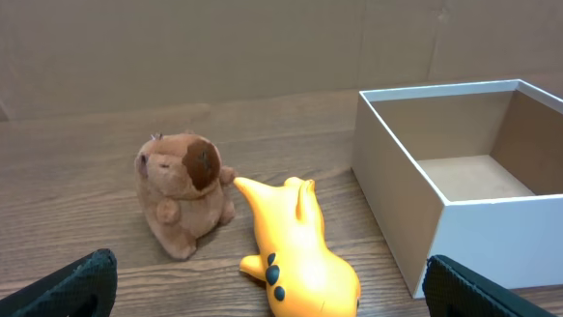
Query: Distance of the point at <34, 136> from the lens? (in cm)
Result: Roughly 51.6 centimeters.
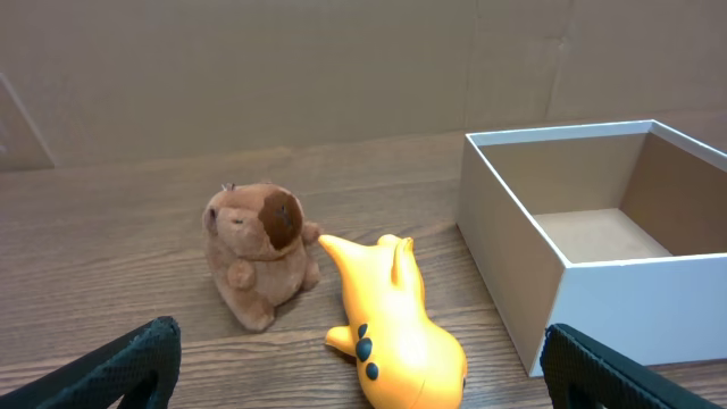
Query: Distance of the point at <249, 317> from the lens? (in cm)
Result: Roughly 28.6 centimeters.
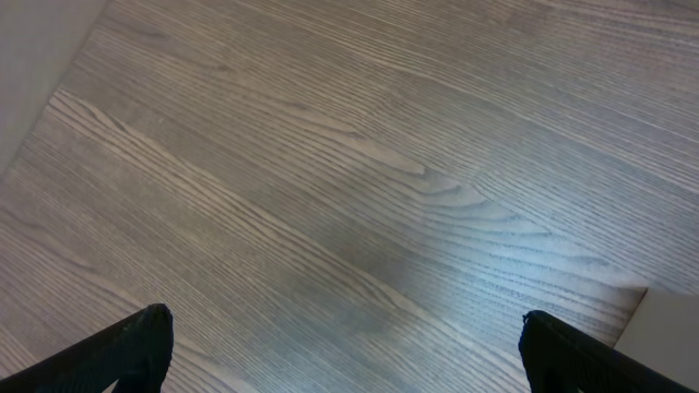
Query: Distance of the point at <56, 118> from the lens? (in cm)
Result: Roughly 45.6 centimeters.
